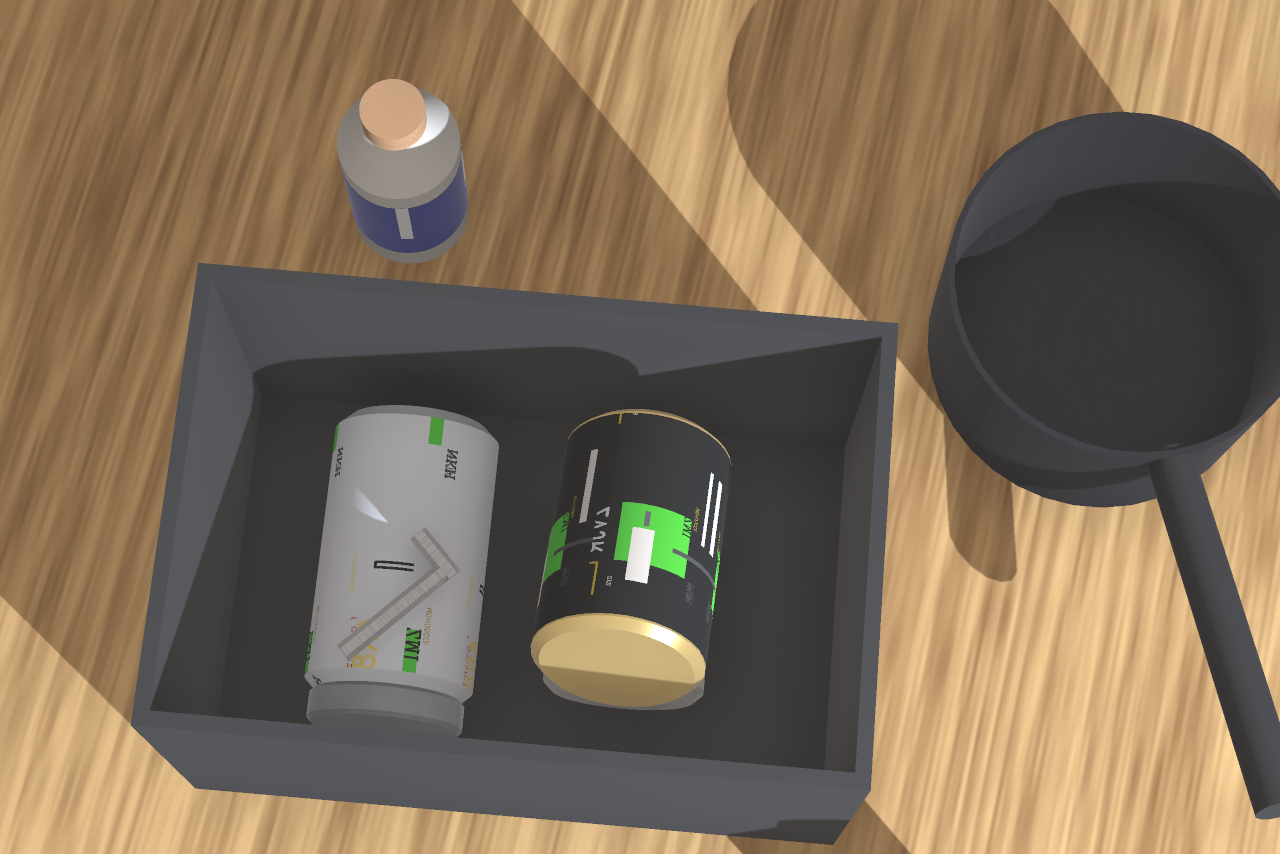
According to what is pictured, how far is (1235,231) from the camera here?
122.3cm

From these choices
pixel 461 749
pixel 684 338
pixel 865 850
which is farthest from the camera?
pixel 865 850

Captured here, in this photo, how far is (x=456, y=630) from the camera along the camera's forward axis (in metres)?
1.132

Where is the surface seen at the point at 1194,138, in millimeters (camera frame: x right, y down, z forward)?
(261, -136, 1181)

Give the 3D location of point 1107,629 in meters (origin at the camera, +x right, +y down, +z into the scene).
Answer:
(0.225, 0.097, 1.204)

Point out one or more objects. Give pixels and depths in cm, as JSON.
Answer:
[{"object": "hex key", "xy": [406, 597], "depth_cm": 111.6}, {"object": "bottle", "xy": [404, 172], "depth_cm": 116.1}]

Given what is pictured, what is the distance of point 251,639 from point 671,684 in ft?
0.795

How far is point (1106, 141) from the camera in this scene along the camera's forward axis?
3.946 feet

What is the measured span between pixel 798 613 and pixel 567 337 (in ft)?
0.639

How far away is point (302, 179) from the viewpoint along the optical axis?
126.5 centimetres

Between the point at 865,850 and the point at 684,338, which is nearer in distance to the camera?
the point at 684,338

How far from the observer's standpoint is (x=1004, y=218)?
4.134 ft

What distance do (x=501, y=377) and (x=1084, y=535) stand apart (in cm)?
29.5

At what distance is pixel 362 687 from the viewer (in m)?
1.113

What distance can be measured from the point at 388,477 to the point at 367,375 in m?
0.065

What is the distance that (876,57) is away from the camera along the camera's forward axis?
1.289 meters

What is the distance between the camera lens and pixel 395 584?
1.123 m

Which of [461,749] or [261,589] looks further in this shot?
[261,589]
